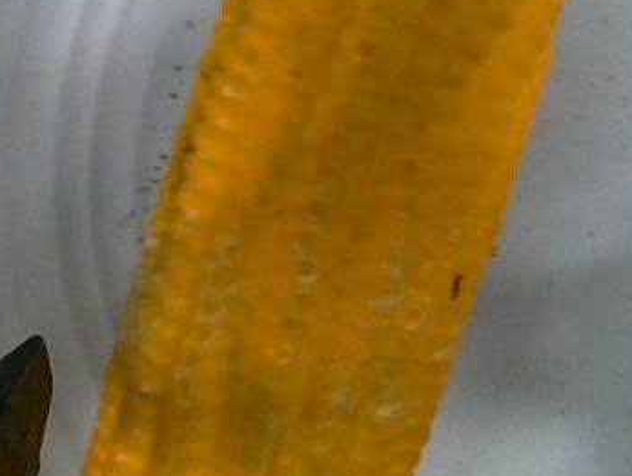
Query: Pixel (x=523, y=356) is how far from the camera? In mm, please. Leave out the unit.
Result: 133
Query: Find which of pixel (x=97, y=387) and pixel (x=20, y=391) lies farther from the camera.
Result: pixel (x=97, y=387)
Query: How far do you reckon pixel (x=97, y=387) is from pixel (x=487, y=99)? In mm, please. Leave out the unit.
Result: 95
Query: camera distance: pixel (x=396, y=4) less than pixel (x=472, y=413)? Write 1 for yes and 0 for no.
Result: 1
Query: Estimate how far from the lens pixel (x=499, y=194) is. In mm, please. Leave out the unit.
Result: 96
